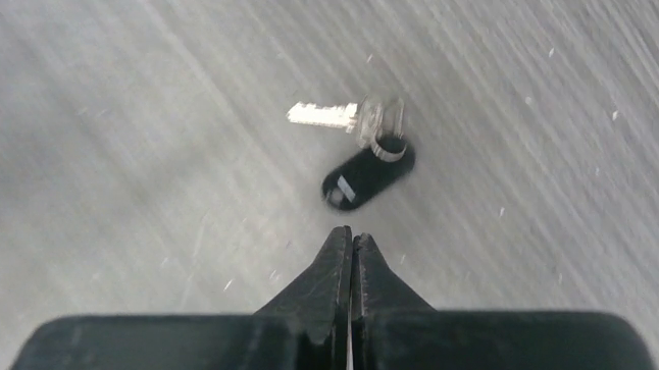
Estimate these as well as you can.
Along the approach axis only, how far from the fingertips to the black key @ (366, 173) in centimetres?
5.8 cm
lateral delta fingertips to the black key @ (366, 173)
Answer in centimetres.
0.6 cm right
